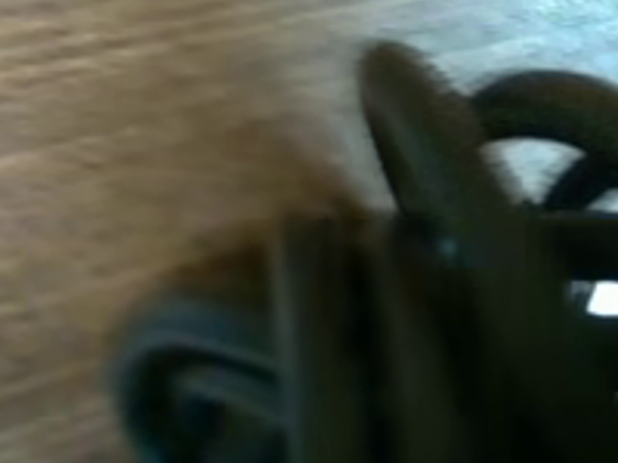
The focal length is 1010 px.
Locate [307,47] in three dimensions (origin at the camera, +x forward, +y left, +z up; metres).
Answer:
(0.112, 0.000, 0.021)

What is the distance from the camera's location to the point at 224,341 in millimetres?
106

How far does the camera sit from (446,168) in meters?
0.08

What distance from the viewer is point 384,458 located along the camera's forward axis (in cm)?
7.4

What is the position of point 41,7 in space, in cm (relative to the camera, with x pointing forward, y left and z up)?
(9.9, 2.5, 2.2)

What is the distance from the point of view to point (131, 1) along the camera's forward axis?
102mm

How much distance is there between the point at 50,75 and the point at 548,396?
59 millimetres

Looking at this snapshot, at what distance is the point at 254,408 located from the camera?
10.1 cm

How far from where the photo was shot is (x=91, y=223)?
0.352ft

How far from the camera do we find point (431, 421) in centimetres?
7.4

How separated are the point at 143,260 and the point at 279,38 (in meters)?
0.03

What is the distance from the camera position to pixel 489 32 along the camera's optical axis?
12.1cm

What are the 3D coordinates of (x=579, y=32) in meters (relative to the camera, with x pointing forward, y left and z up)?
(0.126, -0.035, 0.026)

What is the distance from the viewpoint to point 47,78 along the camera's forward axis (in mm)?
102

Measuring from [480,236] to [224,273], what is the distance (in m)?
0.04

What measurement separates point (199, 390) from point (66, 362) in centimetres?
1.4
